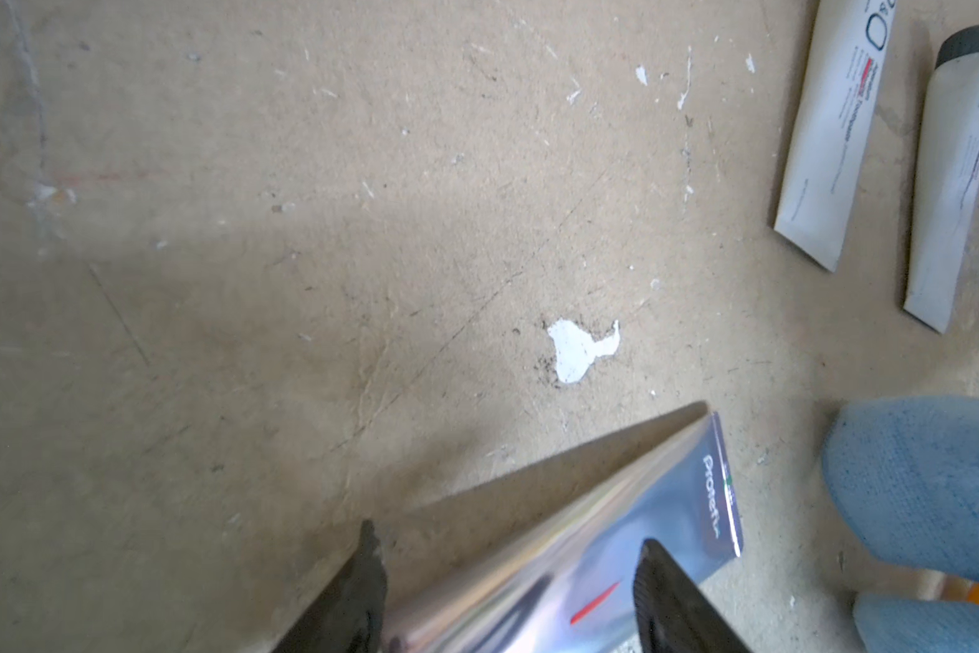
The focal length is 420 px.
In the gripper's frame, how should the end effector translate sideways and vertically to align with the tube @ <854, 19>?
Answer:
The sideways and vertical offset from the gripper's axis to the tube @ <854, 19> is 6.4 inches to the right and 4.8 inches up.
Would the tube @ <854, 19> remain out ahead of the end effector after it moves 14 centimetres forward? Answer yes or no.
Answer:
Yes
